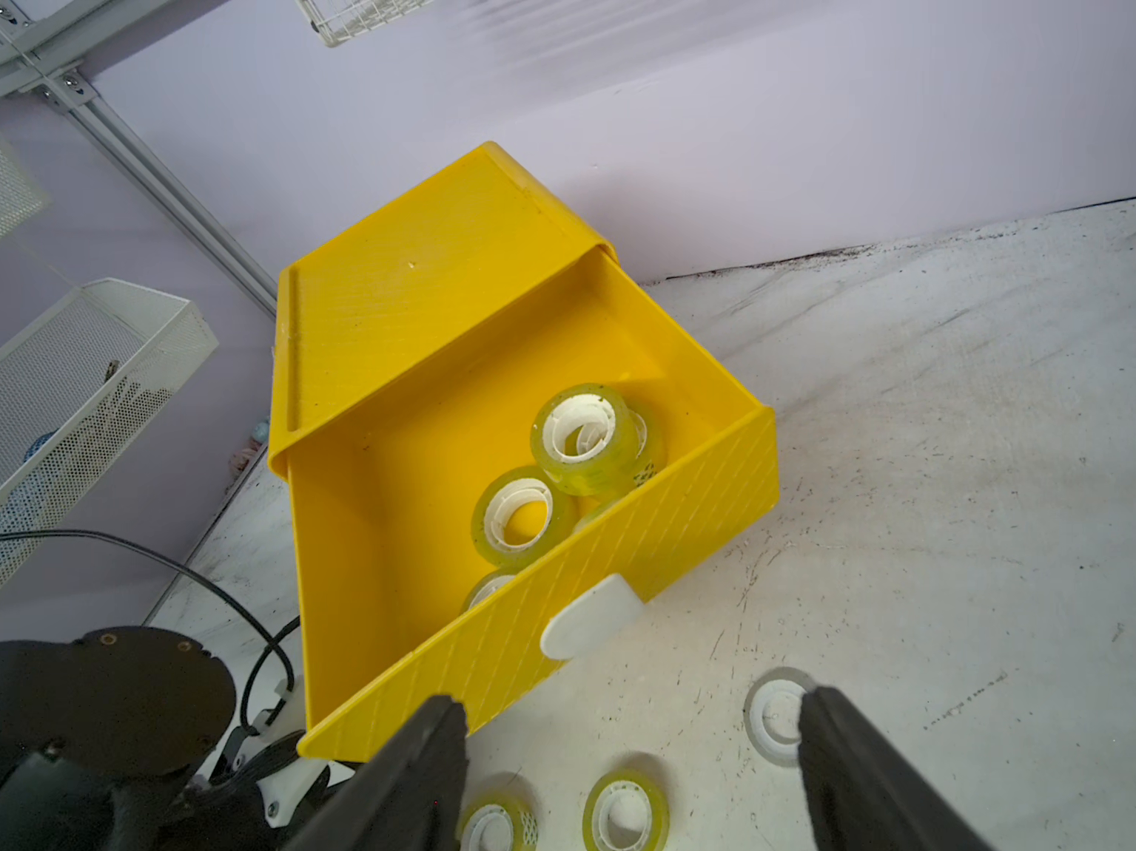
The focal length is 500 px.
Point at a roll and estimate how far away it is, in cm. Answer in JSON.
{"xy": [628, 815], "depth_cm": 29.6}
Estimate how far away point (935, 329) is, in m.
0.426
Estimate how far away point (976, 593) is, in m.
0.305
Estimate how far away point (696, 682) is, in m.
0.327
